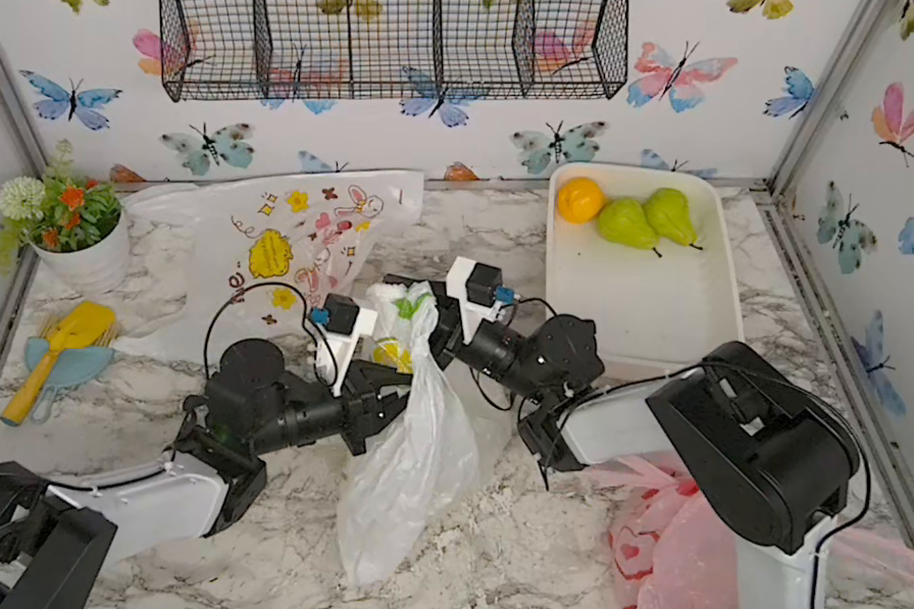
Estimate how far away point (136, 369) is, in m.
1.024
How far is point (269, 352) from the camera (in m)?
0.689
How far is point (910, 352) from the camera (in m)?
1.018
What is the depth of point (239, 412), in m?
0.657
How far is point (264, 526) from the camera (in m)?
0.892
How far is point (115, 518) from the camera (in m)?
0.505
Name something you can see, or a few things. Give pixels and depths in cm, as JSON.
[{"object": "black wire basket", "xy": [263, 15], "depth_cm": 99.3}, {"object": "potted flower plant", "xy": [75, 229], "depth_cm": 101.1}]
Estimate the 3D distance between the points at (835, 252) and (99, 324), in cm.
106.7
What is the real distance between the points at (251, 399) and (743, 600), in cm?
43.8
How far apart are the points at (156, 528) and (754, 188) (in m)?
1.084
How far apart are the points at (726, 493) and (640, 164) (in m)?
0.787
